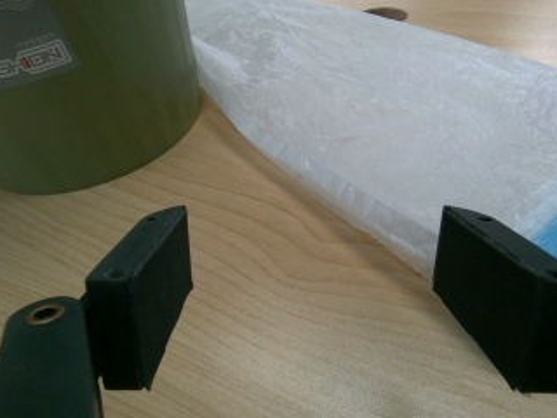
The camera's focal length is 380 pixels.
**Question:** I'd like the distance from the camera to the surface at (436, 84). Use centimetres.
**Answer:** 27.2 cm

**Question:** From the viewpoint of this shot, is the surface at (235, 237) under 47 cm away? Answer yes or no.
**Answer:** yes

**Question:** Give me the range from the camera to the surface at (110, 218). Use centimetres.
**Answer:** 21.3 cm

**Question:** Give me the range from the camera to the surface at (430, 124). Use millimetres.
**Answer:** 239 mm

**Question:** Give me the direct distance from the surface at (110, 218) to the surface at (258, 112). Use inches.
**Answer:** 4.9 in

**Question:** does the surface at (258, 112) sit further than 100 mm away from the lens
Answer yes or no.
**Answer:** yes

